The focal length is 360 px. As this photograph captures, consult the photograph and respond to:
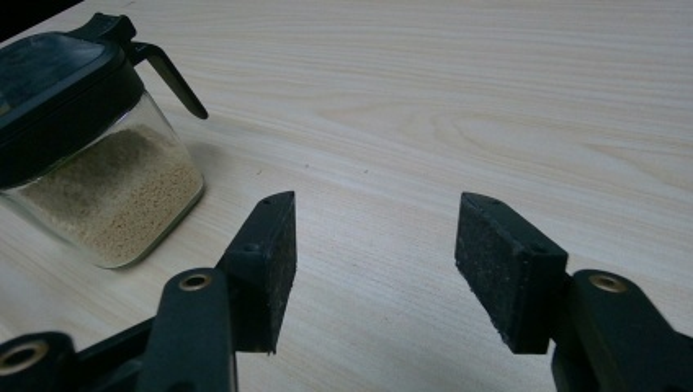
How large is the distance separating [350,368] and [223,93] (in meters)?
0.23

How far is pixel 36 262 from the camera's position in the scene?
0.641 ft

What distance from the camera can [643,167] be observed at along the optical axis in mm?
170

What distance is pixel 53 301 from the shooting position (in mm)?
177

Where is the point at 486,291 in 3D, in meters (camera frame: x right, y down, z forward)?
(0.034, 0.023, 0.085)

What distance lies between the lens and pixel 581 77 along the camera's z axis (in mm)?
220

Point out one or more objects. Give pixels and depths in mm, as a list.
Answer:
- jar [87,154]: 146 mm

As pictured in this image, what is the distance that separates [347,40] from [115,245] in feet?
0.77

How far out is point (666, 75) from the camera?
8.20 inches

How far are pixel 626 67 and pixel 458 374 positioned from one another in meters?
0.22

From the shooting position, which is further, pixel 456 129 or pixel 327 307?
pixel 456 129

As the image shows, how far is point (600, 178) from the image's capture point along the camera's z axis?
169mm

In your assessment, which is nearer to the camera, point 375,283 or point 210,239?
point 375,283

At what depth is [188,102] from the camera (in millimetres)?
215

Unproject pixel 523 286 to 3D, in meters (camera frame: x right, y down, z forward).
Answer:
(0.035, 0.018, 0.070)

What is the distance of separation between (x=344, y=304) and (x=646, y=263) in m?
0.12

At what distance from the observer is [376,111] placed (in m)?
0.23

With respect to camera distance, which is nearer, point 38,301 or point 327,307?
point 327,307
